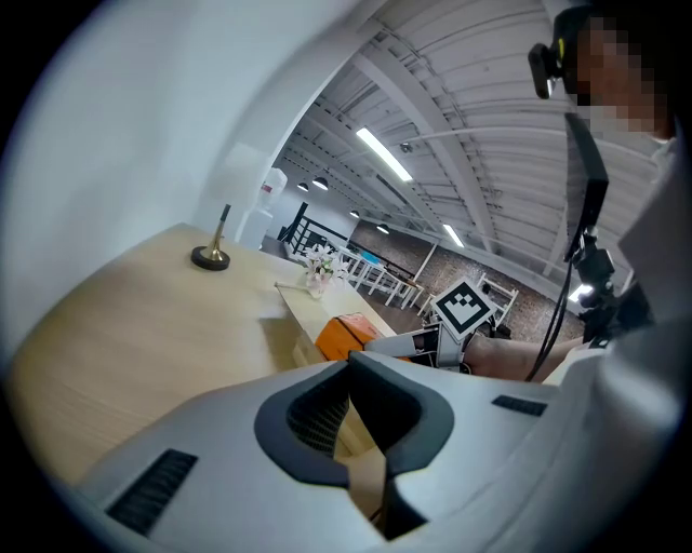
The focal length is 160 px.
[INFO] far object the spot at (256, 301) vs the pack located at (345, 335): The spot at (256, 301).
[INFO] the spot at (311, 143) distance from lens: 139.2 inches.
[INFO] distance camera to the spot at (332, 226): 190.8 inches.
